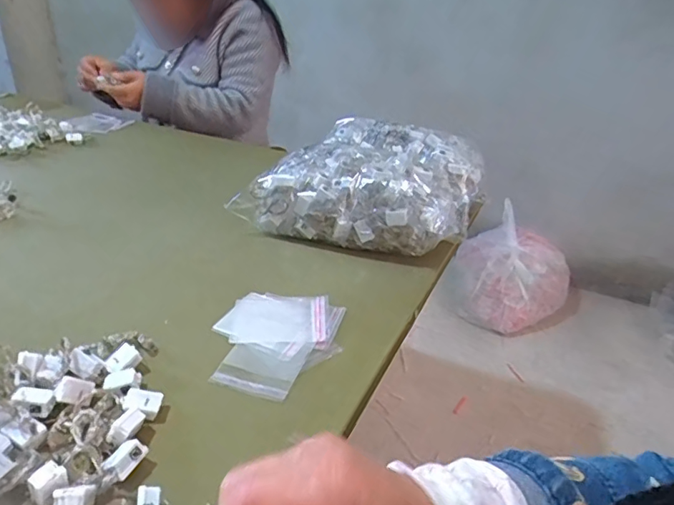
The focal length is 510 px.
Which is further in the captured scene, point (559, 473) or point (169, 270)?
point (169, 270)

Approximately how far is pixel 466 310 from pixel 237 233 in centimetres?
78.2

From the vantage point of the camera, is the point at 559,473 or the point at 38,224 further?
the point at 38,224

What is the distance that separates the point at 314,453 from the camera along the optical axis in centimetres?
21.5

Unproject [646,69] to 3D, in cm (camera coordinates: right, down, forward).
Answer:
(42.5, -25.2, 69.3)

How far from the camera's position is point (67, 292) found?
1.635 ft

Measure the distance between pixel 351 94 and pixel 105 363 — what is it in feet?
3.755

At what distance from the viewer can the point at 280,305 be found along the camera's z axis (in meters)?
0.507

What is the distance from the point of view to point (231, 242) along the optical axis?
0.604 metres

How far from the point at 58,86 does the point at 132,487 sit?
1.659m

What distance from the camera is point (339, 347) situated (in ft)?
1.524

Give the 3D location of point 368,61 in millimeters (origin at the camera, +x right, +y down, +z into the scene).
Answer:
(77, -465, 1226)

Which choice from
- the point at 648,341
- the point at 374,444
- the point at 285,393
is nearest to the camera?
the point at 285,393

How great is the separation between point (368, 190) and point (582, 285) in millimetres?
917

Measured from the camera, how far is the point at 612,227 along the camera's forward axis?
138.3 cm

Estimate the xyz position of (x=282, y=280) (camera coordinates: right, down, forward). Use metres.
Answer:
(-0.059, 0.030, 0.548)

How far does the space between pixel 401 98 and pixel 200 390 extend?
1.041 metres

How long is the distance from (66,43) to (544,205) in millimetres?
1508

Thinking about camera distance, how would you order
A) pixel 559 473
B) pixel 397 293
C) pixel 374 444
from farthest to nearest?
pixel 374 444 → pixel 397 293 → pixel 559 473

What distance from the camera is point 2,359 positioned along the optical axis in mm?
404

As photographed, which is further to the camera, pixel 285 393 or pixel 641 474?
pixel 285 393

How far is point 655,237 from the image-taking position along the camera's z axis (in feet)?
4.475

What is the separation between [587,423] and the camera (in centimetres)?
99.8
